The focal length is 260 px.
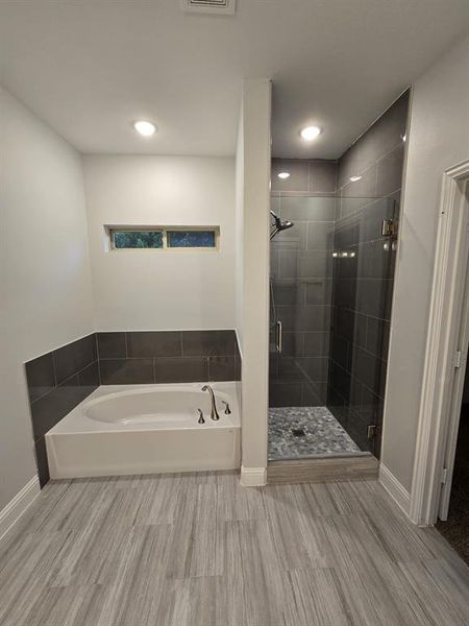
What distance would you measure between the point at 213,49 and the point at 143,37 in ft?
1.08

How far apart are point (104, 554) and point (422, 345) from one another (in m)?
2.08

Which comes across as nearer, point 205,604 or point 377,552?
point 205,604

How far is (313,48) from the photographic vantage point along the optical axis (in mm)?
1281

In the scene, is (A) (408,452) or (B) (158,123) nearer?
(A) (408,452)

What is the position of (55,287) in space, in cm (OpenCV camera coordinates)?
(-141, -20, 204)

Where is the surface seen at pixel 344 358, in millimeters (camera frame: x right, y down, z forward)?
(1049, 432, 2463)

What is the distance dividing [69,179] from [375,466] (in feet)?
11.0

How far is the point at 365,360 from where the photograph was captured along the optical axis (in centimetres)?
211

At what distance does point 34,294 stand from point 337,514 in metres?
2.46

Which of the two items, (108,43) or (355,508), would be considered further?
(355,508)

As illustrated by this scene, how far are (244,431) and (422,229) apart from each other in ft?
5.44

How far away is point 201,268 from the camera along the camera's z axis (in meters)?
2.64

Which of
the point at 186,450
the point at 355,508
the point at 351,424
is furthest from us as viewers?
the point at 351,424

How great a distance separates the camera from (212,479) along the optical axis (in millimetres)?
1888

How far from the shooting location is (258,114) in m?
1.50

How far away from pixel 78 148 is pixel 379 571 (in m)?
3.64

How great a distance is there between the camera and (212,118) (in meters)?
1.86

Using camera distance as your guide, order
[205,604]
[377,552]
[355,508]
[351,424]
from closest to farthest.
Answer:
1. [205,604]
2. [377,552]
3. [355,508]
4. [351,424]

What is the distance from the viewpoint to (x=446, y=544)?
1.41 meters

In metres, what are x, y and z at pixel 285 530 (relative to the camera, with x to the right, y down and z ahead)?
(0.29, 1.26, 1.50)

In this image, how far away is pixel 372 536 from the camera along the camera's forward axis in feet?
4.78

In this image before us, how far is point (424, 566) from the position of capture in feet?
4.28
